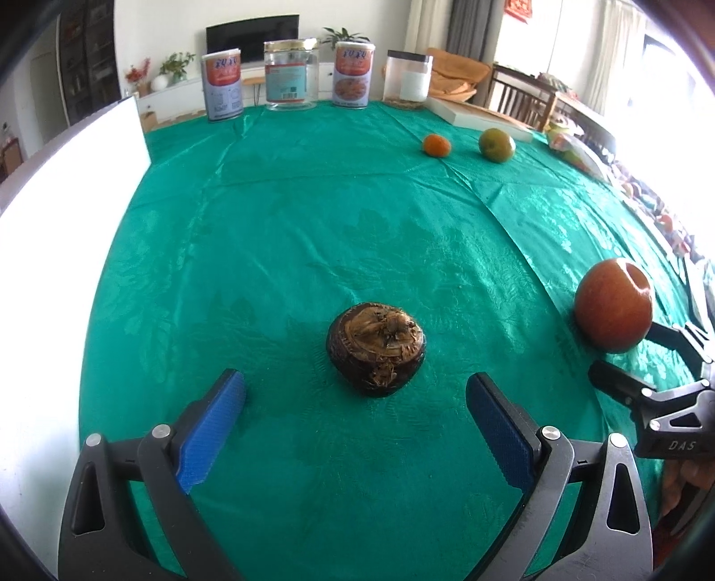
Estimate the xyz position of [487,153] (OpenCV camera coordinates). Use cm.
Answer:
(17.1, -18.1, 29.1)

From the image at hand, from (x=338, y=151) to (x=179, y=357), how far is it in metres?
0.242

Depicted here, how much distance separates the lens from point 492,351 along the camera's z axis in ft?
0.437

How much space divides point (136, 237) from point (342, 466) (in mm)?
216

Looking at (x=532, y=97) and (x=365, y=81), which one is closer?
(x=365, y=81)

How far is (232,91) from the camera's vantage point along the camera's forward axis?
30.4 cm

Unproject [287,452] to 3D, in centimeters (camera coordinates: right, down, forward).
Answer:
(-2.7, 6.5, 9.8)

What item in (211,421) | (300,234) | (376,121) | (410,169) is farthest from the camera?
(376,121)

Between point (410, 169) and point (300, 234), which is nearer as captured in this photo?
point (300, 234)

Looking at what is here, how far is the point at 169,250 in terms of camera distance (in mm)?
159

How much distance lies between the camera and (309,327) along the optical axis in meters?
0.135

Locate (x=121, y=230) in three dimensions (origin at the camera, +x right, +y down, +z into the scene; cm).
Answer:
(-20.1, -5.6, 17.1)

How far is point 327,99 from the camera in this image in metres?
0.412

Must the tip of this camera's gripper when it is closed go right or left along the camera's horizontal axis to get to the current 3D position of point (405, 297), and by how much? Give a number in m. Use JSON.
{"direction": "right", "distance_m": 0.029}

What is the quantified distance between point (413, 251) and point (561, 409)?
13.6 centimetres

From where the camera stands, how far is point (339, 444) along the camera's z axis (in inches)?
4.03

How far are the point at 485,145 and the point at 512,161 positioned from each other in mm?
68

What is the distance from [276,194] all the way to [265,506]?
206 mm

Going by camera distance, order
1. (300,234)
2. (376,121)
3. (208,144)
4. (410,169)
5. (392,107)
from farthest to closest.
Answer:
(392,107) → (376,121) → (208,144) → (410,169) → (300,234)

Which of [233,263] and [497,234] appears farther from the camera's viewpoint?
[497,234]

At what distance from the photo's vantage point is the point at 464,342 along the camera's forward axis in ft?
0.447

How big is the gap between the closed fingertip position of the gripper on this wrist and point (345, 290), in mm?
43

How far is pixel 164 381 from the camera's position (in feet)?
0.353

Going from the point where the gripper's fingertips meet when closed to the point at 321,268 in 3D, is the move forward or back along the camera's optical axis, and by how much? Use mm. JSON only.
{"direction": "forward", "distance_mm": 29}

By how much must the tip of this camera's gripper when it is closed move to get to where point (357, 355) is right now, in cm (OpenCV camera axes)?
(0.2, -1.2, -2.8)

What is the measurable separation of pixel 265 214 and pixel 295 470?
0.538 feet

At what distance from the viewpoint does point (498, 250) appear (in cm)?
18.5
